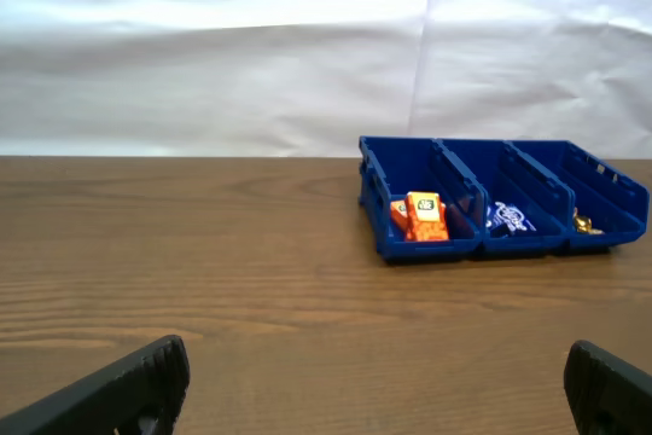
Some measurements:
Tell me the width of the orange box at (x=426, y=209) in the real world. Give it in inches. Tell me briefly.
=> Best guess: 1.5 inches.
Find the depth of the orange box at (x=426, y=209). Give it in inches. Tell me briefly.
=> Approximately 16.2 inches.
